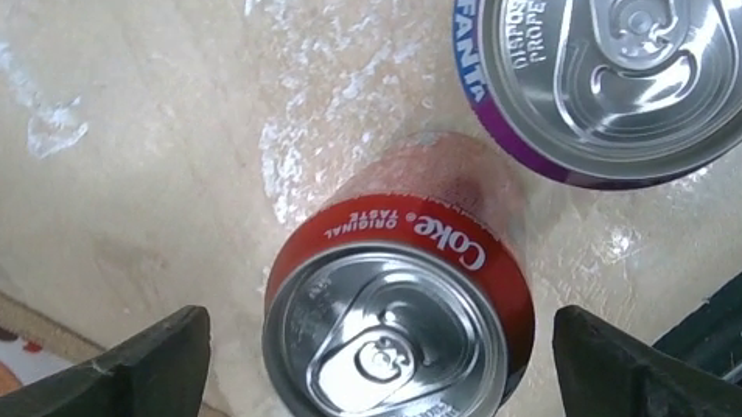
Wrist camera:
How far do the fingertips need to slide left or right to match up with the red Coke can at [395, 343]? Estimate: 0.3 cm to the right.
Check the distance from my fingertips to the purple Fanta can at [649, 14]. I estimate 8.7 cm.
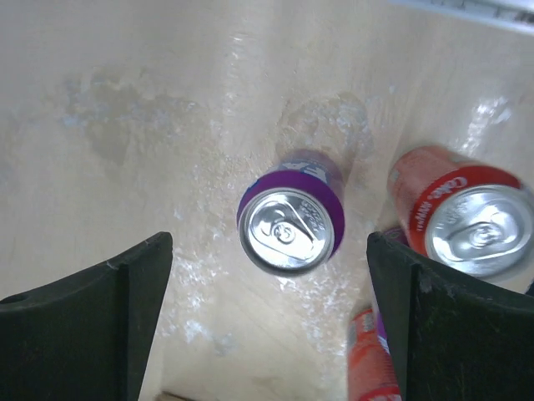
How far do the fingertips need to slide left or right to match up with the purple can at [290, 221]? Estimate: 1.1 cm to the right.
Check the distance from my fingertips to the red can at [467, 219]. I estimate 9.9 cm.
